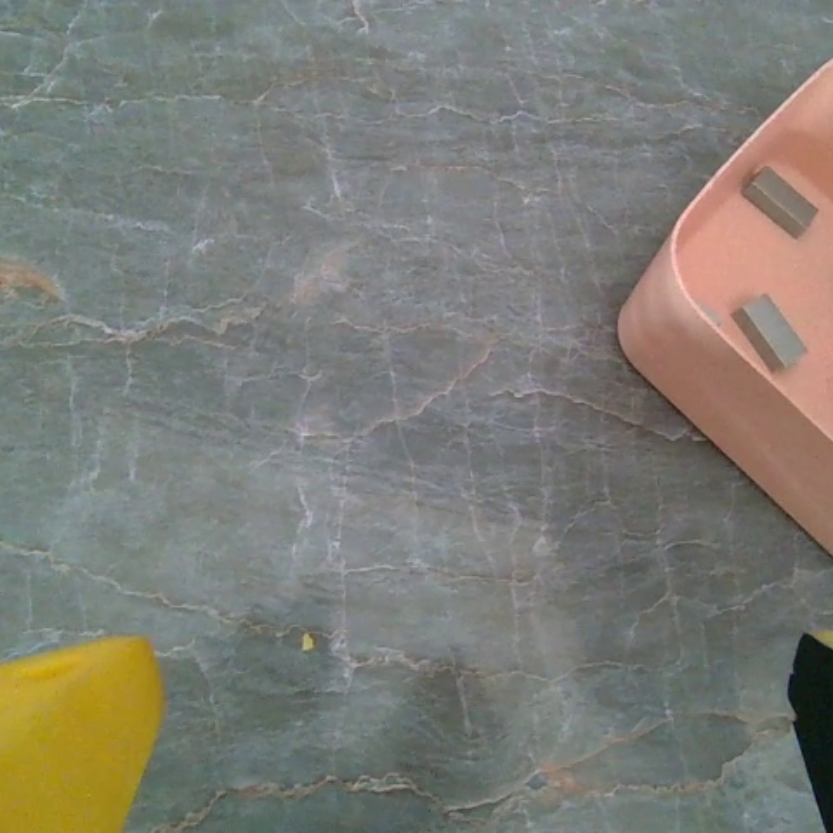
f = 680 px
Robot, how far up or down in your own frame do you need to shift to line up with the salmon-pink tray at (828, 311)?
up 0.3 centimetres
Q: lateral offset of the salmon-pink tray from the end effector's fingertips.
right 12.3 centimetres
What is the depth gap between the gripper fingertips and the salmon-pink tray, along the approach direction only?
16.0 centimetres
